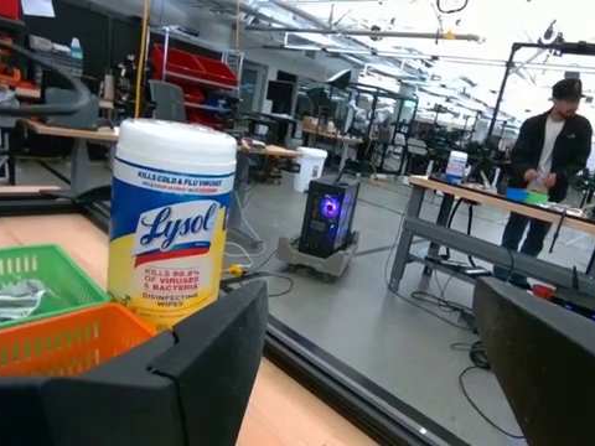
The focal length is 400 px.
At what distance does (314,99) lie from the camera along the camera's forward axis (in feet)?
16.41

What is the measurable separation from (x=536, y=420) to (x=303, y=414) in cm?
31.6

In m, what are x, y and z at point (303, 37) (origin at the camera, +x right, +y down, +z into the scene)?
(0.080, -2.347, 5.088)

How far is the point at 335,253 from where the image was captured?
2767mm

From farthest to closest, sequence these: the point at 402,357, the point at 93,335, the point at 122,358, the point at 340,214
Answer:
1. the point at 340,214
2. the point at 402,357
3. the point at 93,335
4. the point at 122,358

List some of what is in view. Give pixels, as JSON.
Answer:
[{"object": "person", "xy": [552, 149]}]

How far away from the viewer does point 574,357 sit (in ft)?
0.21

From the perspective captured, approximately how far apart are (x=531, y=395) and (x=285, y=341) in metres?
0.37

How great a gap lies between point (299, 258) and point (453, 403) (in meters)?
1.39

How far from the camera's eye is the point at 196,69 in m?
4.05

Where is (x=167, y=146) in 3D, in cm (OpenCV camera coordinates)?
(-10.3, -6.1, 33.1)

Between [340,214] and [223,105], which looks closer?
[340,214]

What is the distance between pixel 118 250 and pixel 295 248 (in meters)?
2.49

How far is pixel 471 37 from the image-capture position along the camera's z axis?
14.066 ft

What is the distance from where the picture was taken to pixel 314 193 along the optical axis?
278.5cm

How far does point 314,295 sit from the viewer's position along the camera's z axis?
8.187 ft

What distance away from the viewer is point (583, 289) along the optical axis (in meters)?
1.89

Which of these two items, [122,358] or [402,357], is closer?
[122,358]
